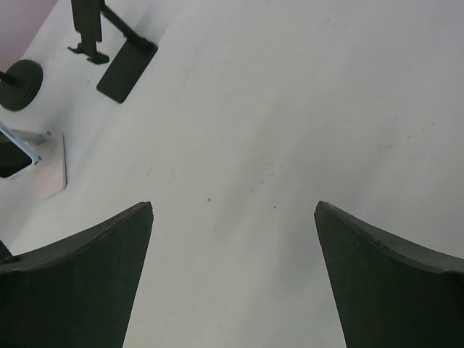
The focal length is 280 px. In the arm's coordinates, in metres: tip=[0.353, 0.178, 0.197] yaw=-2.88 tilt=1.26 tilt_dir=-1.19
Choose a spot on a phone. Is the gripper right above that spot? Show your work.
Phone: pixel (18, 156)
Where the gripper would land: (293, 244)
Offset right in the image: about -0.372 m
Offset up in the image: about 0.133 m
Image right, in the arm's axes = (cos(yaw), sin(yaw)) = (cos(-2.88), sin(-2.88)) = (-0.966, -0.259)
Image up, in the arm's axes = (-sin(yaw), cos(yaw)) = (0.259, -0.966)
Move = offset right * image right + offset up * image up = -0.372 * (-0.966, -0.259) + 0.133 * (0.259, -0.966) = (0.394, -0.032) m
Goal = tip + move = (0.353, 0.178) + (0.394, -0.032) = (0.747, 0.146) m
Distance to move = sqrt(0.394^2 + (-0.032)^2) = 0.395 m
Lined up (within 0.02 m)? 0.395 >= 0.02, so no
